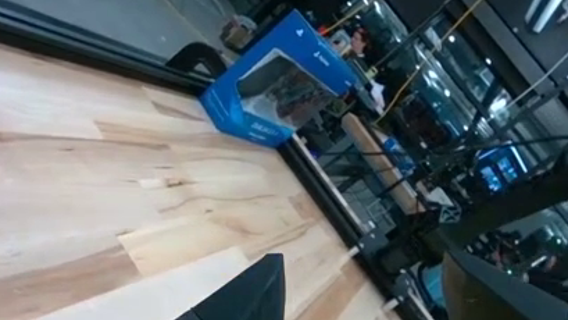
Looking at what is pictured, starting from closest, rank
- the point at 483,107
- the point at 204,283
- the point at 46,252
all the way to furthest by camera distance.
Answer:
the point at 46,252 < the point at 204,283 < the point at 483,107

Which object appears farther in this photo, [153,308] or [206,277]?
[206,277]

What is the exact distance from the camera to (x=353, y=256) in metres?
0.752

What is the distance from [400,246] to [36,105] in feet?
1.855

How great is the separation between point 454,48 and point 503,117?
0.731 meters

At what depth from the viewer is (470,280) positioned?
84 millimetres

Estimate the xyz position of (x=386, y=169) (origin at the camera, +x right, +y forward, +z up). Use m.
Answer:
(0.454, 1.952, -0.041)

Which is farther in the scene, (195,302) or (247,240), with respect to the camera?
(247,240)

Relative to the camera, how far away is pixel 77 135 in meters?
0.381

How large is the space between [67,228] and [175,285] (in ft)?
0.294

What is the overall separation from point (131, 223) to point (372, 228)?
57.4cm

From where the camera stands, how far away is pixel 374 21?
395.5cm

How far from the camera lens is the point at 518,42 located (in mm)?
3794

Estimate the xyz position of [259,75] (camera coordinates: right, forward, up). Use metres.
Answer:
(-0.033, 0.632, 0.114)

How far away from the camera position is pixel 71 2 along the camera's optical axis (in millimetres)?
2451

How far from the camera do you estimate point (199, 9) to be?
13.433 ft

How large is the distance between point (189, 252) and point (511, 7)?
422.2cm

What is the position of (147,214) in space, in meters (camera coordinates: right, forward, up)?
(-0.113, 0.383, -0.046)

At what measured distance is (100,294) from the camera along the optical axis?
0.289 meters

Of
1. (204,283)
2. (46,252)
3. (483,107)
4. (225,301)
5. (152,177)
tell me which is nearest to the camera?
(225,301)

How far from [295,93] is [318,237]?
219 millimetres

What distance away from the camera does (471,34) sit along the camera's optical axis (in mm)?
3865
